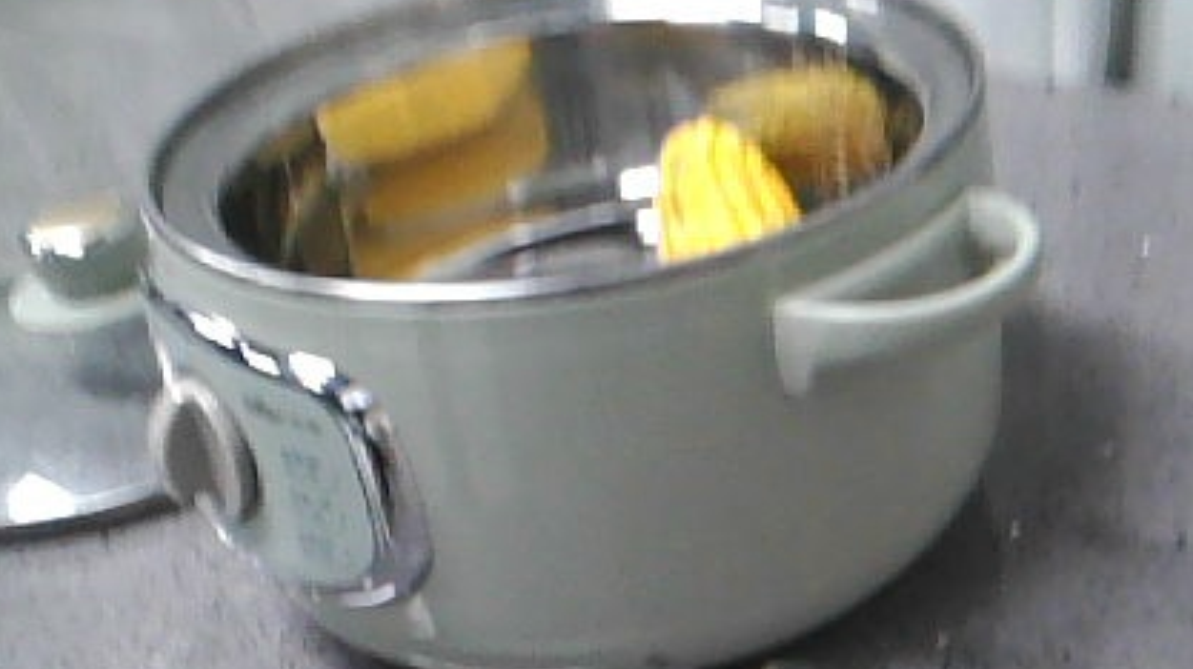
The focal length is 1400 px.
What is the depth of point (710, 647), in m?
0.366
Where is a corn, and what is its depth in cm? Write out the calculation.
Pixel: (725, 198)
Opposite edges: (658, 201), (772, 163)
Size in pixels = sqrt((772 - 658)**2 + (201 - 163)**2) = 120 px
Physical size ~ 4.1 cm
Distance from the camera = focal length * physical size / size in pixels = 1400 * 4.1 / 120 = 47.8 cm
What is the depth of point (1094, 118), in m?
0.688
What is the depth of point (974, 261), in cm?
35.4
